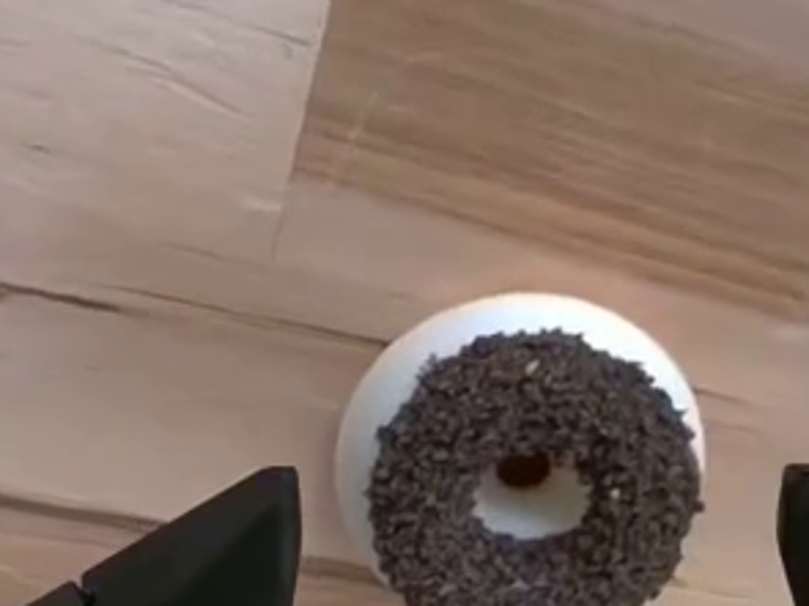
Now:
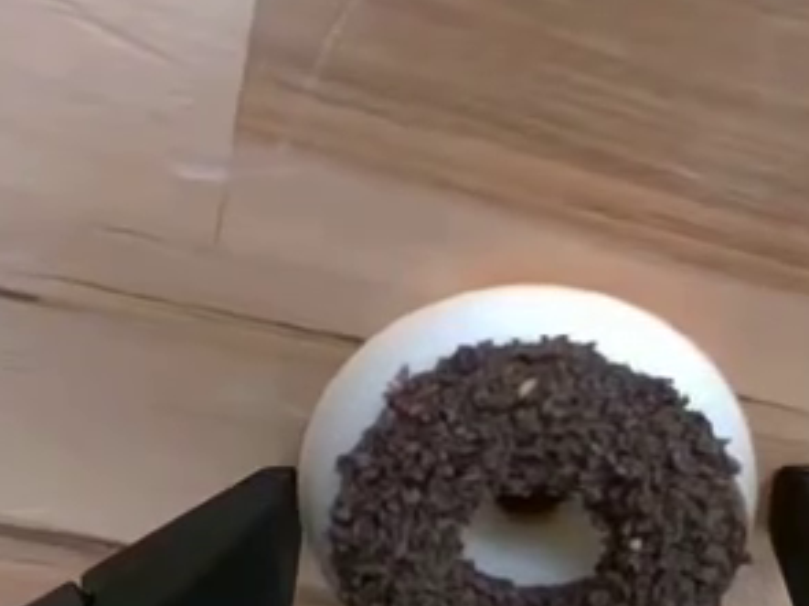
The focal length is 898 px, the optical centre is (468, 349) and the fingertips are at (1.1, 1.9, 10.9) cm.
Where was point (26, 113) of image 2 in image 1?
[120, 155]
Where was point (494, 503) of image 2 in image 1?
[498, 470]
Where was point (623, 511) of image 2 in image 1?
[605, 466]
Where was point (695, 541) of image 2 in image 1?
[660, 491]
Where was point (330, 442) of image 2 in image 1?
[369, 418]
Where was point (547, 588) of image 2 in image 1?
[540, 539]
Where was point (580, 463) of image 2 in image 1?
[573, 426]
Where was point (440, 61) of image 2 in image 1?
[457, 119]
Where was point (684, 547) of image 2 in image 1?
[652, 496]
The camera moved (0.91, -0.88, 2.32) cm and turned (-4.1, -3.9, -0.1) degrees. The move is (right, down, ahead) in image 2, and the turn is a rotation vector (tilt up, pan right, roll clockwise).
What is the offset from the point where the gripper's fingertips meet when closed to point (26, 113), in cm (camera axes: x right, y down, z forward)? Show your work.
In image 1: (120, 155)
Lens distortion: small
Corrected for the turn = (120, 155) rotated by (4.1, 3.9, 0.1) degrees = (183, 91)
Disparity in x = 183 - 26 = 157 px
Pixels from centre = 183 - 468 = -285 px
Depth = (focal length * move right - pixels from centre * move ahead) / disparity = (898 * 0.91 - (-285) * 2.32) / 157 = (817.18 - (-661.2)) / 157 = 1478.38 / 157 = 9.4 cm
Right of the camera = (x - centre x) * depth / focal length = (26 - 468) * 9.4 / 898 = -4.6 cm
Down from the camera = (y - centre y) * depth / focal length = (113 - 349) * 9.4 / 898 = -2.5 cm
From the fingertips = (right, down, depth) - fingertips = (-4.6, -2.5, 9.4) - (1.1, 1.9, 10.9) = (-5.7, -4.4, -1.5) cm
Between the fingers? no
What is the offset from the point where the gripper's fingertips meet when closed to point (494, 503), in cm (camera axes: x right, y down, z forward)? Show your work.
In image 1: (498, 470)
Lens distortion: small
Corrected for the turn = (498, 470) rotated by (4.1, 3.9, 0.1) degrees = (559, 406)
Disparity in y = 406 - 503 = -97 px
Pixels from centre = 406 - 349 = 57 px
Depth = (focal length * move down - pixels from centre * move ahead) / disparity = (898 * (-0.88) - 57 * 2.32) / (-97) = (-790.24 - 132.24) / (-97) = -922.48 / (-97) = 9.5 cm
Right of the camera = (x - centre x) * depth / focal length = (494 - 468) * 9.5 / 898 = 0.3 cm
Down from the camera = (y - centre y) * depth / focal length = (503 - 349) * 9.5 / 898 = 1.6 cm
From the fingertips = (right, down, depth) - fingertips = (0.3, 1.6, 9.5) - (1.1, 1.9, 10.9) = (-0.8, -0.3, -1.4) cm
Between the fingers? yes
